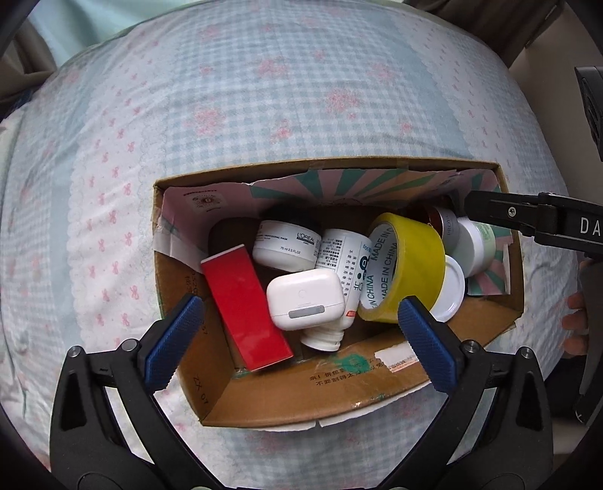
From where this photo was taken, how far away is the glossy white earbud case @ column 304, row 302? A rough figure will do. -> 18 centimeters
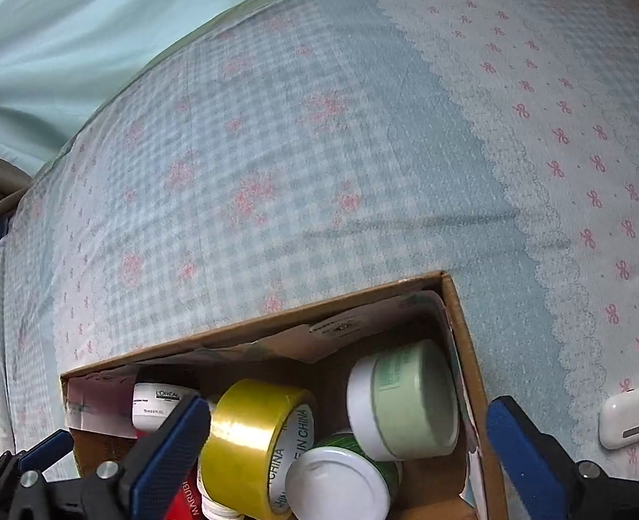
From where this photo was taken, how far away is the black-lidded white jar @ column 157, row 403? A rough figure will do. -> 21 centimeters
